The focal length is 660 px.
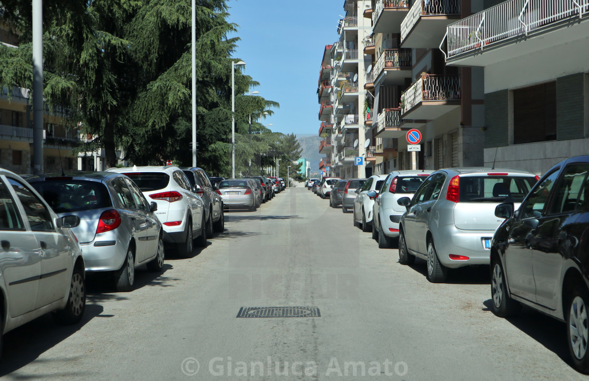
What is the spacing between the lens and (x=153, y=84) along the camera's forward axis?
2269 centimetres

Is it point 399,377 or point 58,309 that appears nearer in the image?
point 399,377

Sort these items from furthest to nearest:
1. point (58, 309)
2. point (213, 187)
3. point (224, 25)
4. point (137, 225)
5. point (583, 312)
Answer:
1. point (224, 25)
2. point (213, 187)
3. point (137, 225)
4. point (58, 309)
5. point (583, 312)

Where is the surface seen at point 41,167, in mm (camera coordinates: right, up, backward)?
(-4798, 433, -12445)

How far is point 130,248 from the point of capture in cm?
872

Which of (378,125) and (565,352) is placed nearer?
(565,352)

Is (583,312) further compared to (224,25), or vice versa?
(224,25)

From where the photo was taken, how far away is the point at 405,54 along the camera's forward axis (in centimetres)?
3803

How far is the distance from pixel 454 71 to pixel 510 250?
75.8 feet

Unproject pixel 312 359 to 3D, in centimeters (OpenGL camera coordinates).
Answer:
(15, -136, -525)

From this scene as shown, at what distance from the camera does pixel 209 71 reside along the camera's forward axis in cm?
2845

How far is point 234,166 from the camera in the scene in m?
47.1

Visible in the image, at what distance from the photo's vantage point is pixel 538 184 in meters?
6.28

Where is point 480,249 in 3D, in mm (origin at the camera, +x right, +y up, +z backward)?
(2457, -780, -8656)

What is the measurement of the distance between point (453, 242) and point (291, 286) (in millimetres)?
2236

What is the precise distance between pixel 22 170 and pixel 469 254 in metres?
49.7

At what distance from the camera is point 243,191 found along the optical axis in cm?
3086

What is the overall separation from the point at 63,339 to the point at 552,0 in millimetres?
15857

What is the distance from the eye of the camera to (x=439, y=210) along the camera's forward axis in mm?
9016

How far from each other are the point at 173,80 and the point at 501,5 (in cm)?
1108

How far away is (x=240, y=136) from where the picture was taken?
163 feet

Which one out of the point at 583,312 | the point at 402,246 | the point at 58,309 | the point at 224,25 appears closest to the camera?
the point at 583,312

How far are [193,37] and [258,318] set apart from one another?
1884 cm
